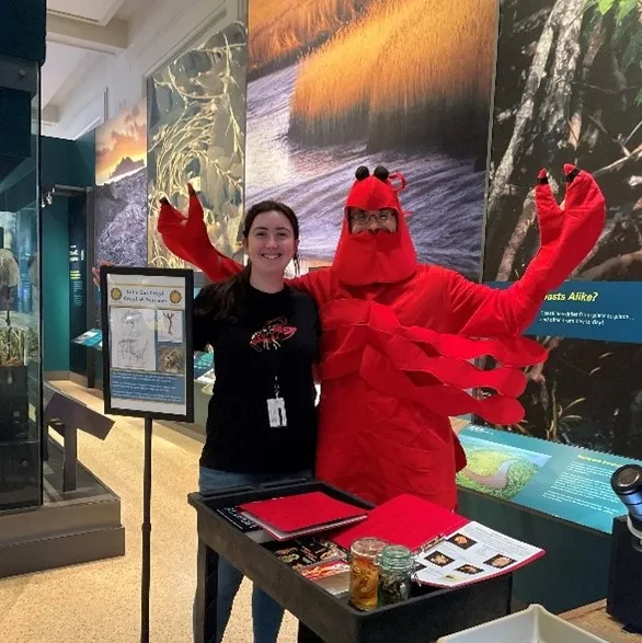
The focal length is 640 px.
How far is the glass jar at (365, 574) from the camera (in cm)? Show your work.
Endpoints: (369, 537), (359, 610)
Actual span ≈ 11.0 cm
Span in the image = sqrt((369 - 359)^2 + (610 - 537)^2) = 74 px
Depth = focal length * actual span / span in the image = 640 * 11.0 / 74 = 95.1 cm
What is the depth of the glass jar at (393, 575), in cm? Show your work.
Endpoints: (396, 545), (395, 604)
Actual span ≈ 8.7 cm
Span in the image = sqrt((396 - 395)^2 + (604 - 545)^2) = 59 px
Depth = focal length * actual span / span in the image = 640 * 8.7 / 59 = 94.4 cm
